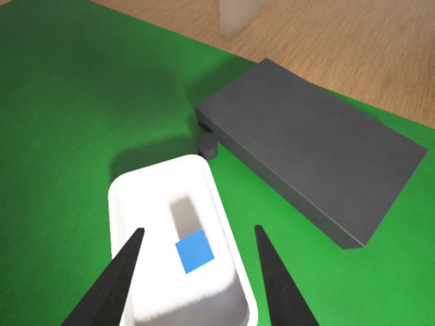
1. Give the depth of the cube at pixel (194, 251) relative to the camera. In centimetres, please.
18.0
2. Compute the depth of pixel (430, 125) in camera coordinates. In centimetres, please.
108.0
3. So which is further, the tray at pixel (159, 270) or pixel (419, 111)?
pixel (419, 111)
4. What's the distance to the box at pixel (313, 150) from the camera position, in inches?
8.7
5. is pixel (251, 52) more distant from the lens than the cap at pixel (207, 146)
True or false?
True.
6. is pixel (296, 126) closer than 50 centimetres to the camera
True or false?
True.
